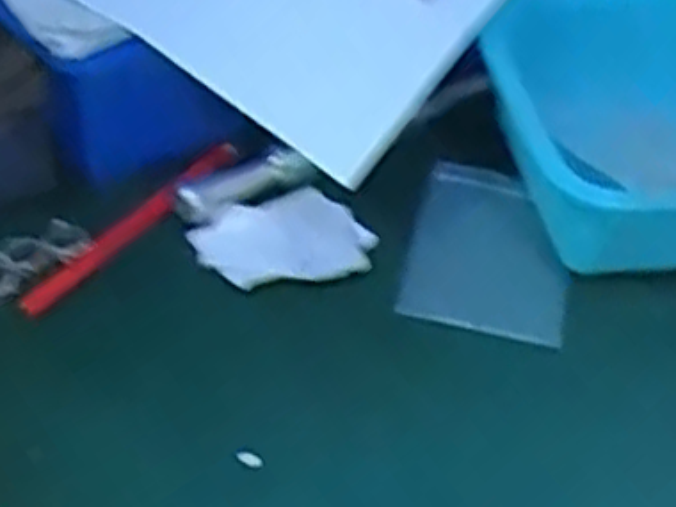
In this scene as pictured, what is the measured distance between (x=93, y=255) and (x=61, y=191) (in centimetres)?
6.5

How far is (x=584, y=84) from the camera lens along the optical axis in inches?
23.56

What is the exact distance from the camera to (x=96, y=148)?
1.958ft

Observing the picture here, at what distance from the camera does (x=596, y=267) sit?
21.68 inches

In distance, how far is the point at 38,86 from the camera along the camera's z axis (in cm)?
55.0

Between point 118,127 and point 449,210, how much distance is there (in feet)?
0.59

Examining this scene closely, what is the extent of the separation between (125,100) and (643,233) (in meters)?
0.27

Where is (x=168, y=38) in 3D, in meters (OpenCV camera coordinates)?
(-0.171, -0.215, 1.142)

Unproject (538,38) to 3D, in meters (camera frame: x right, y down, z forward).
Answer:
(0.105, -0.111, 0.592)

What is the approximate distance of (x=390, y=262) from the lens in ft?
1.84

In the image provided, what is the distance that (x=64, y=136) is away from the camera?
57.4cm

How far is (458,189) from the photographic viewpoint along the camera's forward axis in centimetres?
60.5

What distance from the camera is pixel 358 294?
0.54m

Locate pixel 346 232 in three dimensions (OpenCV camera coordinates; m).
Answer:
(0.004, -0.010, 0.567)

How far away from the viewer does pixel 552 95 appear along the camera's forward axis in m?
0.58
